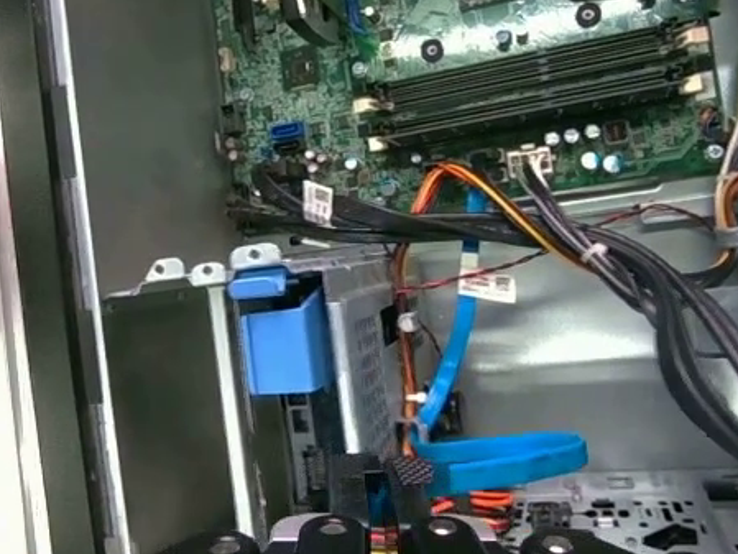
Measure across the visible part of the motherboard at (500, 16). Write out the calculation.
Actual size ≈ 25.5 cm
Edge pixels: (216, 20), (712, 14)
Apparent size = sqrt((712 - 216)^2 + (20 - 14)^2) = 496 px
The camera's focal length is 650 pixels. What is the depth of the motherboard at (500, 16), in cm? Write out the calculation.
Distance = focal length * actual size / apparent size = 650 * 25.5 / 496 = 33.4 cm
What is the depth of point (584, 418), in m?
0.328
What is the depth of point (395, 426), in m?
0.260
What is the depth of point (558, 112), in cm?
29.9
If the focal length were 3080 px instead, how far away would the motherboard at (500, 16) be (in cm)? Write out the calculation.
Distance = focal length * actual size / apparent size = 3080 * 25.5 / 496 = 158.3 cm
